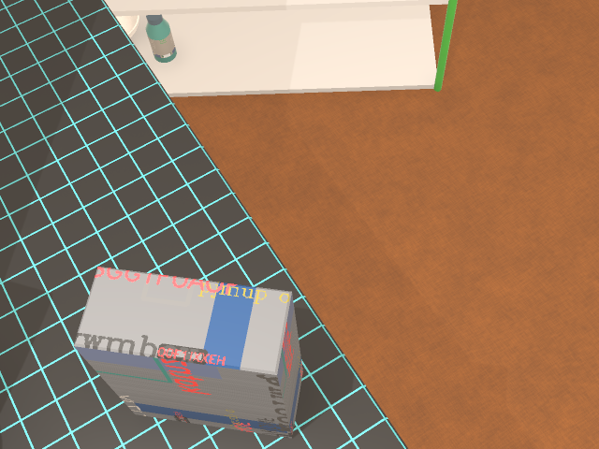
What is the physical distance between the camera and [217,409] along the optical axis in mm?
307

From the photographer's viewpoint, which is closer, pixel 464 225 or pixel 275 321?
pixel 275 321

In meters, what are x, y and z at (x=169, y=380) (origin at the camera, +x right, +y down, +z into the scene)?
(-0.047, 0.057, 0.280)

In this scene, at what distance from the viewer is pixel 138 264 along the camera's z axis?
37.6 centimetres

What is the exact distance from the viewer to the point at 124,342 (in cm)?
26.0

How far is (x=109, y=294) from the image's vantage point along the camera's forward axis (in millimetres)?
269

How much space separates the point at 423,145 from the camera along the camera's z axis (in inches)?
57.11

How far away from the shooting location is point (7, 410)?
34.4 cm

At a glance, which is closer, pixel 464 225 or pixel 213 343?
pixel 213 343

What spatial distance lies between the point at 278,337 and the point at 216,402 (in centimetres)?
5.6

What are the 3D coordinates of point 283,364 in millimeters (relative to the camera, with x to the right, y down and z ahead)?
(-6, 48, 266)

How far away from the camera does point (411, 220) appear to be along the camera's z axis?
1.376 meters

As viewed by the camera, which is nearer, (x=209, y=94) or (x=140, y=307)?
(x=140, y=307)

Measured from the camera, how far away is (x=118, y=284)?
0.886ft

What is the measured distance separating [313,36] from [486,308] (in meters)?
0.664

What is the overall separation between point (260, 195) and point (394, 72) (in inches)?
14.75

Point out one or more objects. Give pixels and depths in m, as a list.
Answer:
- box (195, 349): 0.257 m

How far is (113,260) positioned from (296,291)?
0.092 m
